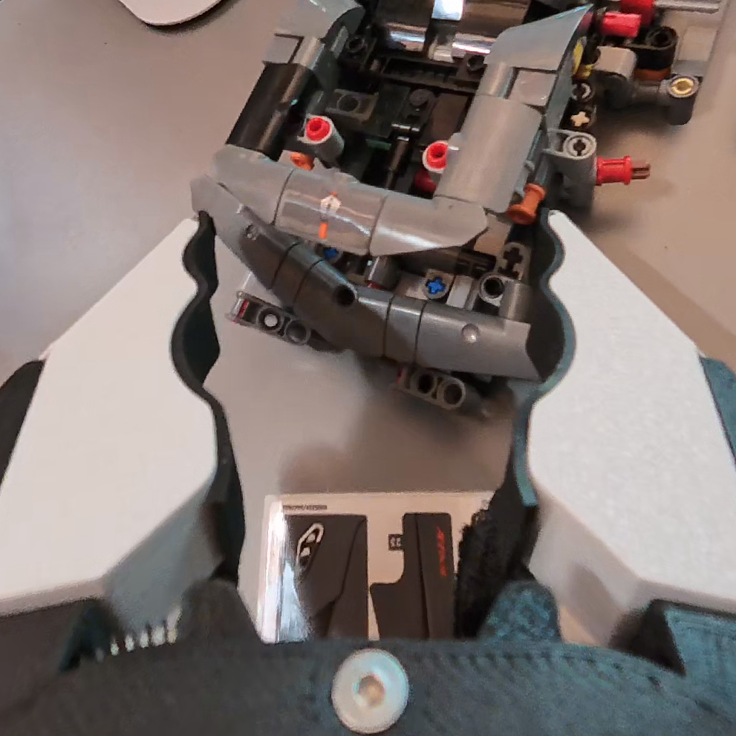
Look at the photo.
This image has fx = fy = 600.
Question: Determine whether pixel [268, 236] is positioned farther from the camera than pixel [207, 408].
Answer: Yep

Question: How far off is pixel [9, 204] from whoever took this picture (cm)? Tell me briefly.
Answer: Around 23.2 cm.

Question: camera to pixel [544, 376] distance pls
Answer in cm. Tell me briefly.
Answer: It's roughly 10.7 cm from the lens.

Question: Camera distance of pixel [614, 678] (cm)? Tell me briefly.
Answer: Looks like 5.4 cm.

